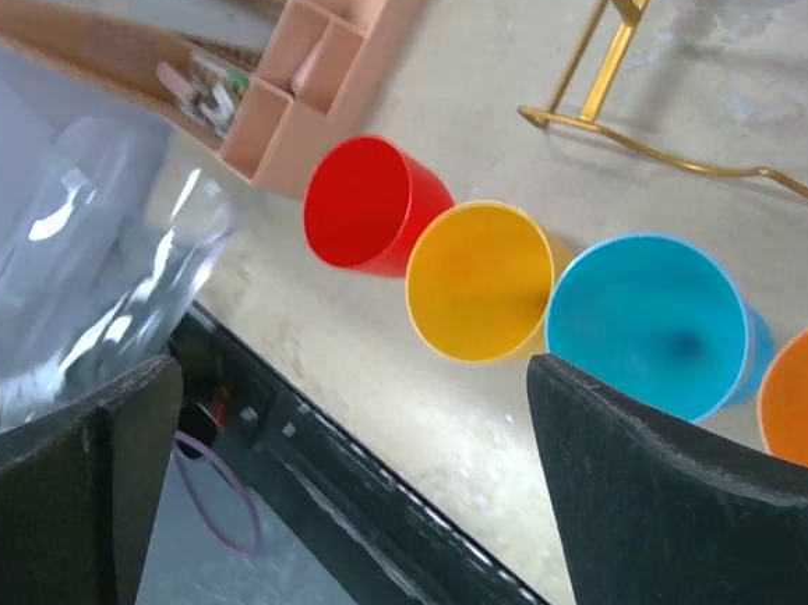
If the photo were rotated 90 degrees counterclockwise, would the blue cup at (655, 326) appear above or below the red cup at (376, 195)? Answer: Above
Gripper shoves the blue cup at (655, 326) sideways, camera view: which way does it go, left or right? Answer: Right
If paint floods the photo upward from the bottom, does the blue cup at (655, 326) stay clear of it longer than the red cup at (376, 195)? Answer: No
